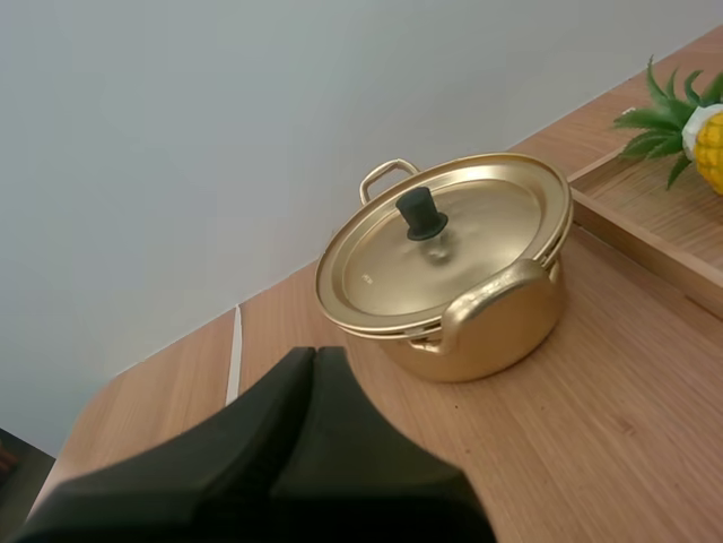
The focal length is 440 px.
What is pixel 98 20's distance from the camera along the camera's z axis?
35.9 cm

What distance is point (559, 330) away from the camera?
26.9cm

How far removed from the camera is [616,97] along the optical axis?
455 millimetres

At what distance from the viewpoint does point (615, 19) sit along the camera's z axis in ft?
1.453

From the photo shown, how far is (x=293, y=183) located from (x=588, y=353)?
32.5 cm

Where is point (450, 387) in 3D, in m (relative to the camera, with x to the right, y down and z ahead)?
(0.051, 0.074, 0.277)

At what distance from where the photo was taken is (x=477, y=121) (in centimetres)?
46.7

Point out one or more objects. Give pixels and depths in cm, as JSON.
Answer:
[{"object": "pot", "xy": [473, 295], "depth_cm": 18.8}]

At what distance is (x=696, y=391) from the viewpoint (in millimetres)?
204

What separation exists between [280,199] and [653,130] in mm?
335

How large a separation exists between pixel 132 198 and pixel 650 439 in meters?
0.459

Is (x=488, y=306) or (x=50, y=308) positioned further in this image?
(x=50, y=308)

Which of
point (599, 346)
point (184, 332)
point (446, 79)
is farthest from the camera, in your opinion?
point (184, 332)

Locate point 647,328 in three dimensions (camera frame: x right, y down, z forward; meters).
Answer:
(0.154, 0.032, 0.241)

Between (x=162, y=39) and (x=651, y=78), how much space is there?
386mm

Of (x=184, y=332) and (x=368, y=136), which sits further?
(x=184, y=332)

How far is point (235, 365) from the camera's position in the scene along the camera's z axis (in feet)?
1.372

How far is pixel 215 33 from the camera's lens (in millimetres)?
381
